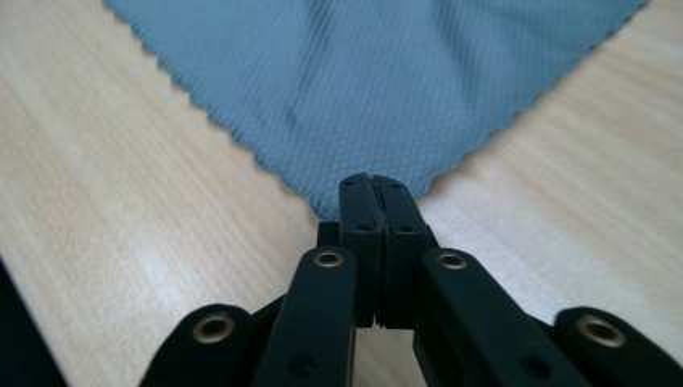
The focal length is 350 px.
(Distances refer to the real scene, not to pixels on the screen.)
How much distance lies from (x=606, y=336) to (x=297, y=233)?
84 millimetres

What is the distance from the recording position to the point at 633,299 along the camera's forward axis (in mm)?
106

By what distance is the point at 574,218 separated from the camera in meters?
0.12

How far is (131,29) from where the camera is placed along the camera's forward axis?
0.16 m

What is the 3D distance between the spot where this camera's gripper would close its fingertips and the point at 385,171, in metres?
0.02

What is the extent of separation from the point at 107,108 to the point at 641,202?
0.20m

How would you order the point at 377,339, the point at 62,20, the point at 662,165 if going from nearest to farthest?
the point at 377,339 < the point at 662,165 < the point at 62,20

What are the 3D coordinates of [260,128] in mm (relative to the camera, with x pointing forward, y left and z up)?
(136, 31, 26)

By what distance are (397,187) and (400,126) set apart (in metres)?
0.05

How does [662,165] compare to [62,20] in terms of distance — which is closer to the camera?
[662,165]

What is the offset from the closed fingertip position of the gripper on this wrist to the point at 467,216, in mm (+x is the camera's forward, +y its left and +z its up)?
(6, -34, 1)

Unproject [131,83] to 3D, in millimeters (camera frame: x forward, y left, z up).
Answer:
(147, 89, 47)

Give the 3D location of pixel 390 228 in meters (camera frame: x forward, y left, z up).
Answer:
(0.078, -0.011, -0.007)

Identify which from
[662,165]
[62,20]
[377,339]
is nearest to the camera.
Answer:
[377,339]

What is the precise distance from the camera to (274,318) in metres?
0.07

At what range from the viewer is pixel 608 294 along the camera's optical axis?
10.6 cm

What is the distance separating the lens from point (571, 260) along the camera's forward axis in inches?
4.36

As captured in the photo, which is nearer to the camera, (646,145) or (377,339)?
(377,339)

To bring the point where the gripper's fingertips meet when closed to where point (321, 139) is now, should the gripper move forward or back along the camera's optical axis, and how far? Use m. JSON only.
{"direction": "forward", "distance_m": 0.021}

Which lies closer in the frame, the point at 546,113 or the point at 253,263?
the point at 253,263

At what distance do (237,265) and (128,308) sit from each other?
3.5 centimetres

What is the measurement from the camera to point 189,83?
0.481ft

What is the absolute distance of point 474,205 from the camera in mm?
120

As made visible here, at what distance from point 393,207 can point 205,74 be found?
109mm

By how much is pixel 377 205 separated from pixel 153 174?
0.09m

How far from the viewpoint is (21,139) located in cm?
13.6

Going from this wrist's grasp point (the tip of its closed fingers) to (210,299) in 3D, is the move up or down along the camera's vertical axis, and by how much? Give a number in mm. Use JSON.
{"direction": "down", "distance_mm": 24}
